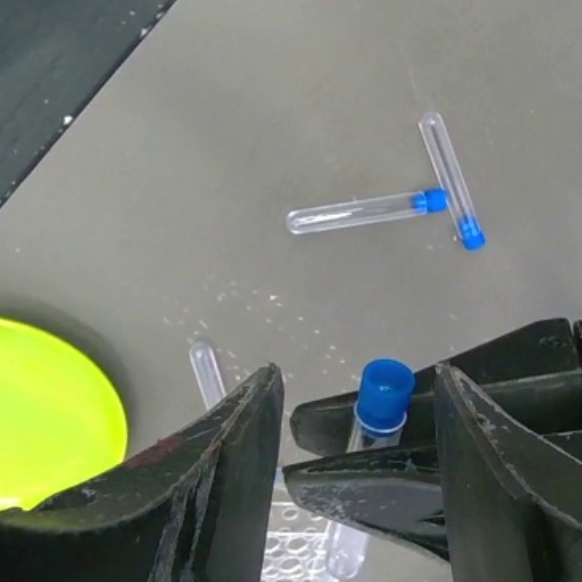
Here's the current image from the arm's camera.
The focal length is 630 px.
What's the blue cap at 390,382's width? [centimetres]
about 1.2 centimeters
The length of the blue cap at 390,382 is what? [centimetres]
about 1.9 centimeters
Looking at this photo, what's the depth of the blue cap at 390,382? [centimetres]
about 14.7 centimeters
